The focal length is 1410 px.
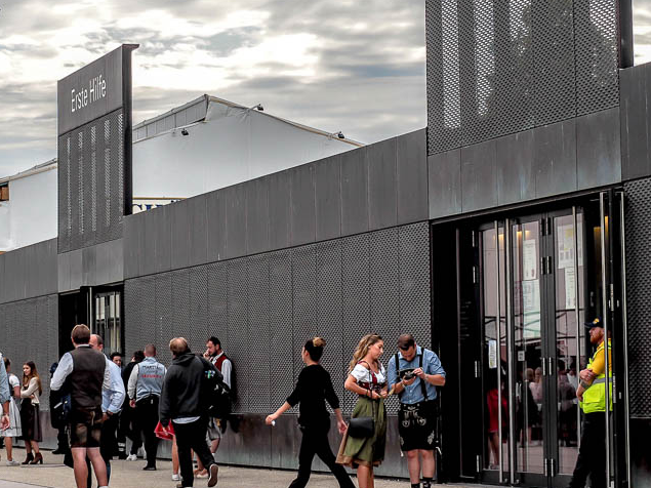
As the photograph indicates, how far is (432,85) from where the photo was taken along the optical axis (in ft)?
52.7

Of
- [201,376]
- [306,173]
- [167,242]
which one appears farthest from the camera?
[167,242]

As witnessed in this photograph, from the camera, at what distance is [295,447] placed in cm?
1892

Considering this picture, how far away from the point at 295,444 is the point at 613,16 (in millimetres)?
7973

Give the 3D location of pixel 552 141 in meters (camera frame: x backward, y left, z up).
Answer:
(-14.10, -2.25, 1.01)

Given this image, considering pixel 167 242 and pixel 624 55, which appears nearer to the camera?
pixel 624 55

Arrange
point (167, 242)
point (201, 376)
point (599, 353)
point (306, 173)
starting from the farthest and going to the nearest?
point (167, 242)
point (306, 173)
point (201, 376)
point (599, 353)

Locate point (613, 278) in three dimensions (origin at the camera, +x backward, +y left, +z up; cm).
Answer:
(-1332, -269, -32)

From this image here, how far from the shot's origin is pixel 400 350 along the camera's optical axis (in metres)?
14.0

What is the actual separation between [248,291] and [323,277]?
7.34 ft

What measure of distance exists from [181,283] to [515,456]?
9025mm

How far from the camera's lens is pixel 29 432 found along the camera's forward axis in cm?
2262

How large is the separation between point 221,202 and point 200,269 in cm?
126

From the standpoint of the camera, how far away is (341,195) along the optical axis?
18021 millimetres

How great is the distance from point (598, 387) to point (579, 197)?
6.19 feet

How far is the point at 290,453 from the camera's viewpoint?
1901cm

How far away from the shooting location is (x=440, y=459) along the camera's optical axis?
15853 mm

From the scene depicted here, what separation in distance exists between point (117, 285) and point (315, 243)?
7.76 meters

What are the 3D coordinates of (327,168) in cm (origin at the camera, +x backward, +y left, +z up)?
(-1844, -3, 98)

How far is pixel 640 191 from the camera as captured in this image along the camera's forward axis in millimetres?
13129

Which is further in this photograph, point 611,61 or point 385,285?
point 385,285

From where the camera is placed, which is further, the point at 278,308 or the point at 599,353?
the point at 278,308

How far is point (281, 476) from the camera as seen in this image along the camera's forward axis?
18.3 metres
